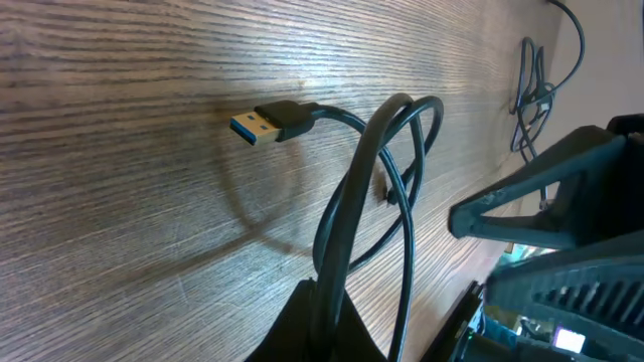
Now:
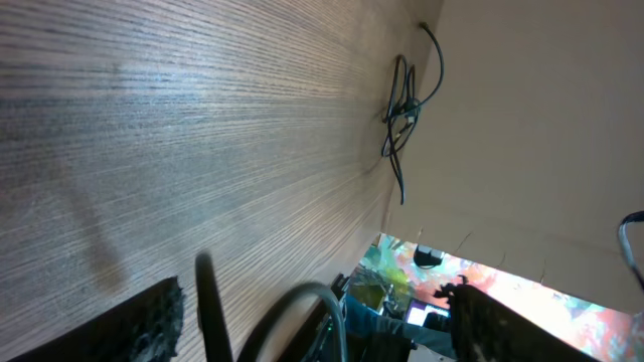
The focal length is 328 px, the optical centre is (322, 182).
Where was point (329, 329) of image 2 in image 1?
[469, 337]
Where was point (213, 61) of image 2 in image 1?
[363, 71]
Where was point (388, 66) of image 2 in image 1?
[514, 52]
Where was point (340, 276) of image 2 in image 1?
[474, 283]
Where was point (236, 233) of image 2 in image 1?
[383, 229]
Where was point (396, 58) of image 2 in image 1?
[522, 42]
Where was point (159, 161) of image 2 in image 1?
[327, 161]
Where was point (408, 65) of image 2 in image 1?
[535, 48]
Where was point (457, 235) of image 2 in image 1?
hidden
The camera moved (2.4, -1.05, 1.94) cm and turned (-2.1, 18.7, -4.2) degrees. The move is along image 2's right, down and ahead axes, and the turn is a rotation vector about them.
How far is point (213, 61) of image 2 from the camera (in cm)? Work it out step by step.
Same point in image 1: (363, 71)
Lens distortion: small
Without the rotation = (363, 71) rotated by (2.1, -18.7, 4.2) degrees = (264, 56)
Disparity in x = 264 - 213 = 51 px
Pixels from centre = 264 - 322 = -58 px
Depth = (focal length * move right - pixels from centre * move ahead) / disparity = (328 * 2.4 - (-58) * 1.94) / 51 = (787.2 - (-112.52)) / 51 = 899.72 / 51 = 17.6 cm
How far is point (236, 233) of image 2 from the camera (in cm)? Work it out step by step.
Same point in image 1: (383, 229)
Lens distortion: small
Without the rotation = (383, 229) rotated by (2.1, -18.7, 4.2) degrees = (272, 217)
Disparity in x = 272 - 236 = 36 px
Pixels from centre = 272 - 322 = -50 px
Depth = (focal length * move right - pixels from centre * move ahead) / disparity = (328 * 2.4 - (-50) * 1.94) / 36 = (787.2 - (-97)) / 36 = 884.2 / 36 = 24.6 cm
